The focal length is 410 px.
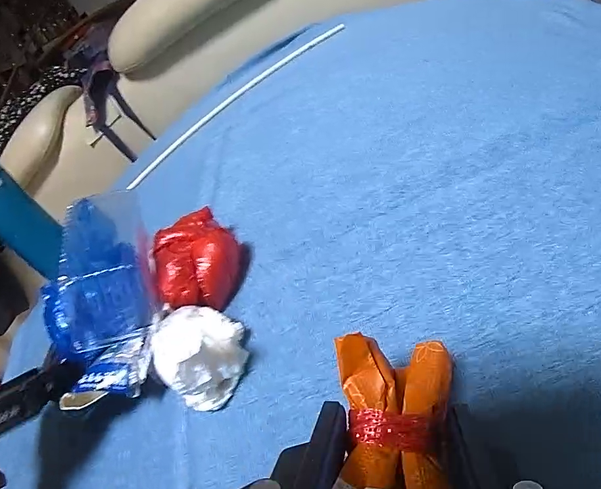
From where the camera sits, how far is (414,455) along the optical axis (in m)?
0.09

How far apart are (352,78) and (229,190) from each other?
168mm

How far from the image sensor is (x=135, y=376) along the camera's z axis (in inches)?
8.11

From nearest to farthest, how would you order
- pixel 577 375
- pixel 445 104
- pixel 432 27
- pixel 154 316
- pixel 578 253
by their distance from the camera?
pixel 577 375, pixel 578 253, pixel 154 316, pixel 445 104, pixel 432 27

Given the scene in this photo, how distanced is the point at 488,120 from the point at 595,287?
14.2 centimetres

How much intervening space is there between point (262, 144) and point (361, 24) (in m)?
0.31

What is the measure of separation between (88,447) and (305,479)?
248mm

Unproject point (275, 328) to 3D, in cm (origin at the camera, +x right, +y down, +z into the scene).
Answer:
(-1.3, 4.3, 20.6)

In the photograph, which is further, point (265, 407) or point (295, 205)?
point (295, 205)

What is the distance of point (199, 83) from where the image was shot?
2.303 ft

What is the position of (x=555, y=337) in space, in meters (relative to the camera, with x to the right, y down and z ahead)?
(0.092, 0.032, 0.123)

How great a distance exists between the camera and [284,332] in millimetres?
201

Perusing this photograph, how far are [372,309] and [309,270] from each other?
52mm

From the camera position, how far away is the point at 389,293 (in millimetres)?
180

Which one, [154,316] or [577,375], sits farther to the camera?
[154,316]

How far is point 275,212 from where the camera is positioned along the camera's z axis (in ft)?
0.92

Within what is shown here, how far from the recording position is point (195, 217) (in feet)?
0.87

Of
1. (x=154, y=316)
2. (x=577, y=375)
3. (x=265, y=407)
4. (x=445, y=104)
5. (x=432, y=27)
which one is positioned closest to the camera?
(x=577, y=375)

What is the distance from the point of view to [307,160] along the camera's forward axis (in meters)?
0.31

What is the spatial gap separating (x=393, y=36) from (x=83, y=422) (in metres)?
0.50

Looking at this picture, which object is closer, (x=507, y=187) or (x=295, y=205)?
(x=507, y=187)

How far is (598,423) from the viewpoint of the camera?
94 mm

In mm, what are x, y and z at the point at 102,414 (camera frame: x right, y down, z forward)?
(-151, 114, 251)
